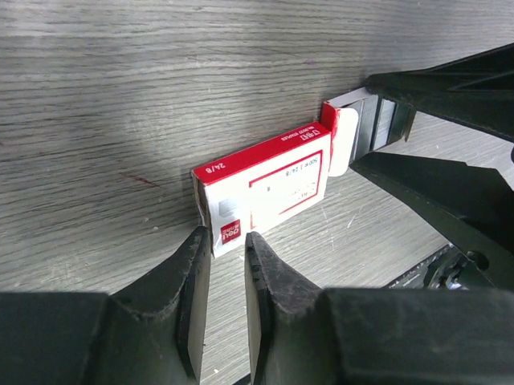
remaining end effector advance to the box located at (x=262, y=184)?
15 mm
In this wrist-cam shot, is the box located at (x=262, y=184) on the left or the right side of the fingers?
a. left b. right
b
